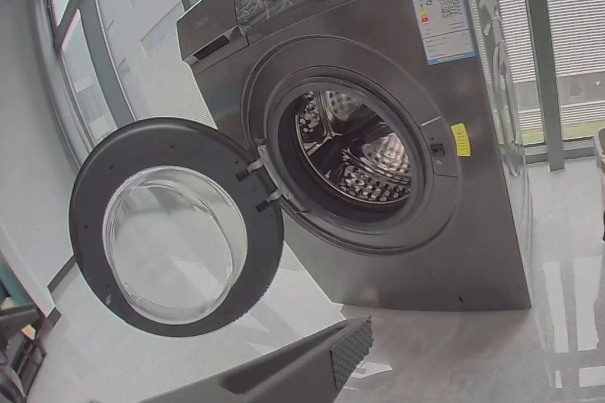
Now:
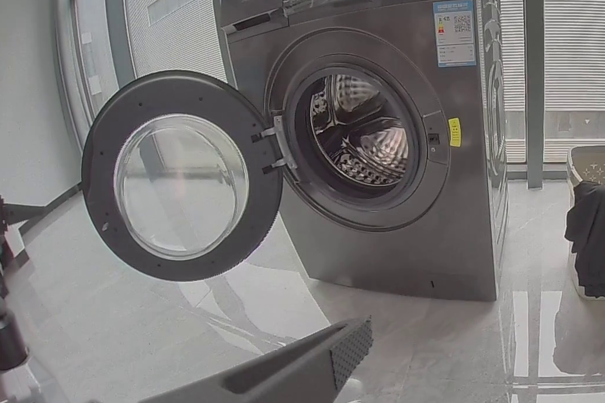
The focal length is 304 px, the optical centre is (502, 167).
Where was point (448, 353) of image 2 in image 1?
[487, 371]
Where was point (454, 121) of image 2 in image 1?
[457, 128]
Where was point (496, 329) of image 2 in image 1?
[535, 340]
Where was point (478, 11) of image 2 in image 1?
out of view
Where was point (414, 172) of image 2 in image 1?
[422, 188]
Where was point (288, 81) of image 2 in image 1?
[264, 106]
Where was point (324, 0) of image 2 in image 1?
[280, 8]
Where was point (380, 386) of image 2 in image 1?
out of view
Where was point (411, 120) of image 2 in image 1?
[408, 132]
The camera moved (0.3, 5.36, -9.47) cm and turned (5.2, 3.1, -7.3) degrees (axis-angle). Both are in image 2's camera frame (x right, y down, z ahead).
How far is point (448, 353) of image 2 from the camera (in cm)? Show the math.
In image 1: (487, 371)
Lens distortion: too large to triangulate
Estimated depth ≈ 63.2 cm
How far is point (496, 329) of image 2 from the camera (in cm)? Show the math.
In image 1: (535, 340)
Lens distortion: too large to triangulate
Estimated depth ≈ 69.2 cm
